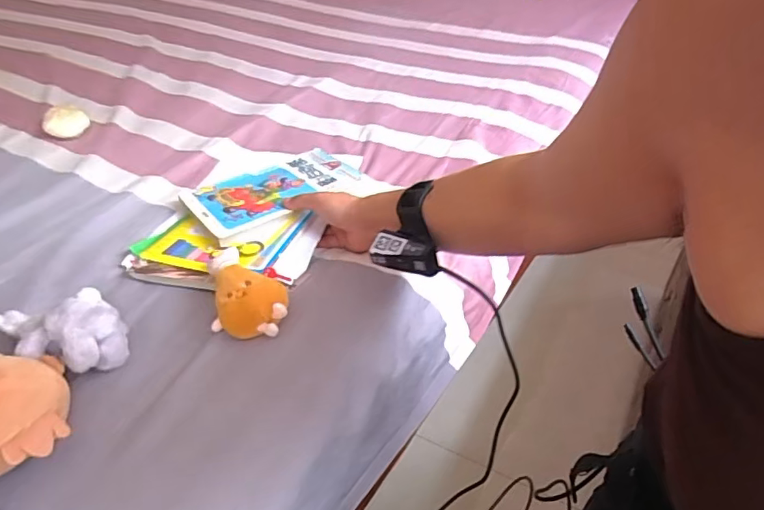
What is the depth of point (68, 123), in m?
0.837
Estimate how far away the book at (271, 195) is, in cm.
70.8
